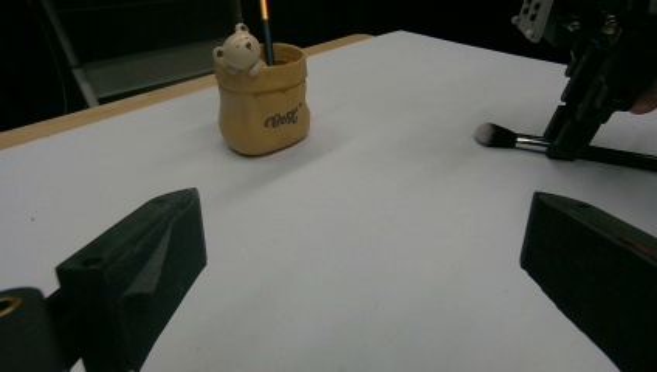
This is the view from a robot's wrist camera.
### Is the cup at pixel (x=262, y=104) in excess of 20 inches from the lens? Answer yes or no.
No.

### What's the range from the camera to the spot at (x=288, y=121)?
Somewhere near 11.7 inches.

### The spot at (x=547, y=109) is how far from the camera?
It's about 15.0 inches away.

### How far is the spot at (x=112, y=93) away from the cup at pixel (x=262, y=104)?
It's about 61.5 inches.

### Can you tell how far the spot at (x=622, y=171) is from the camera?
I'd estimate 11.3 inches.

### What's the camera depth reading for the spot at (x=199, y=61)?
Roughly 66.5 inches from the viewpoint.

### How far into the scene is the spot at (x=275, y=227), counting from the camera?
About 9.2 inches.

